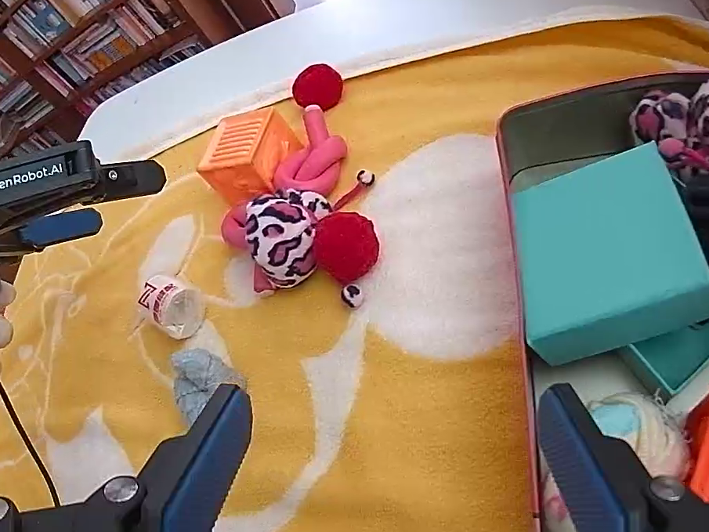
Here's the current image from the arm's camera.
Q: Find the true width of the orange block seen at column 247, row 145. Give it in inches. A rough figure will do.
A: Best guess: 3 inches.
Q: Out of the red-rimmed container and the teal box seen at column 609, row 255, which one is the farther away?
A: My answer is the red-rimmed container.
